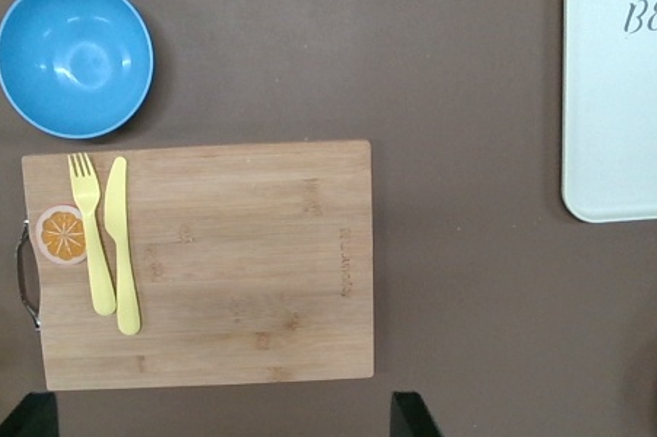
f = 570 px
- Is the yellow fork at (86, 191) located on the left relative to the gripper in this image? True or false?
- true
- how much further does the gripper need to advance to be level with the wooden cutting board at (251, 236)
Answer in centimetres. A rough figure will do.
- 38 centimetres or so.
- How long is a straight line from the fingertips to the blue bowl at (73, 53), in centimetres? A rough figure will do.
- The blue bowl at (73, 53) is 43 centimetres away.
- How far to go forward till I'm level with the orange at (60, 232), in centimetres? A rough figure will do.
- Close to 38 centimetres.
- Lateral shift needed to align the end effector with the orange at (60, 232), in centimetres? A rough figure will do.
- It's 18 centimetres to the left.
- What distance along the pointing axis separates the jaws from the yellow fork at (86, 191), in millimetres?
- Roughly 371 millimetres.
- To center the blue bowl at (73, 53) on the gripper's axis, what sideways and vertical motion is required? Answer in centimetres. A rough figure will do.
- It's 16 centimetres to the left and 16 centimetres up in the gripper's frame.
